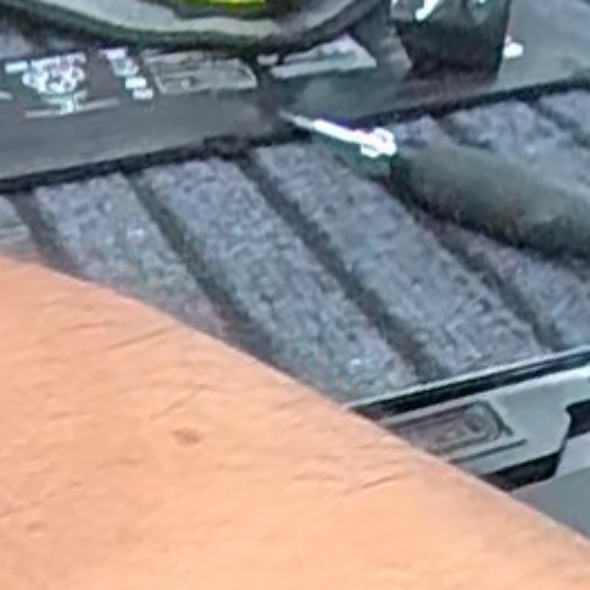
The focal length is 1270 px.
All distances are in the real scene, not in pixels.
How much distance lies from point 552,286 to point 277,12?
0.580ft

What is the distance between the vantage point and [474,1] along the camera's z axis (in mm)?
436

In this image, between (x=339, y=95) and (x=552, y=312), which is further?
(x=339, y=95)

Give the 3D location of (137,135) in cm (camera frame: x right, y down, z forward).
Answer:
(-5.1, -5.1, 42.1)

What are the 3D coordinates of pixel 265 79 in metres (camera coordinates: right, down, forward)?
(-0.010, -0.075, 0.455)

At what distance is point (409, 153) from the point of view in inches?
15.26

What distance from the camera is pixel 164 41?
47.5 cm

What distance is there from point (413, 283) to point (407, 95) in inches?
4.90

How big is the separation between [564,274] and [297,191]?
89 mm

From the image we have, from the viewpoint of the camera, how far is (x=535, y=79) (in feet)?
1.496

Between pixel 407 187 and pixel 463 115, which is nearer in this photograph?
pixel 407 187

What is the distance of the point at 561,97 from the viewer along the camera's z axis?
1.457 feet

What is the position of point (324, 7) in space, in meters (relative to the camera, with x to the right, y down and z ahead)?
(0.011, -0.108, 0.492)

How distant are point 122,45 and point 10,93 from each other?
49mm

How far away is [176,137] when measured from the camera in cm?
42.4

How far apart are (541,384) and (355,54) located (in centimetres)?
20.7

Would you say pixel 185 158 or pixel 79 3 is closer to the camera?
pixel 185 158

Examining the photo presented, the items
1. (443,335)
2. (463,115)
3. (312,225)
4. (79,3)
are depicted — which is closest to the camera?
(443,335)

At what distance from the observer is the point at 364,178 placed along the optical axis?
0.392 metres

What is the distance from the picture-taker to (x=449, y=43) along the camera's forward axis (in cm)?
44.7

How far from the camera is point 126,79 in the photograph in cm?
44.1

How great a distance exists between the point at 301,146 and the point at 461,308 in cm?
9.9

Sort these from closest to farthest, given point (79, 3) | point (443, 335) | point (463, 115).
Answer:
point (443, 335)
point (463, 115)
point (79, 3)
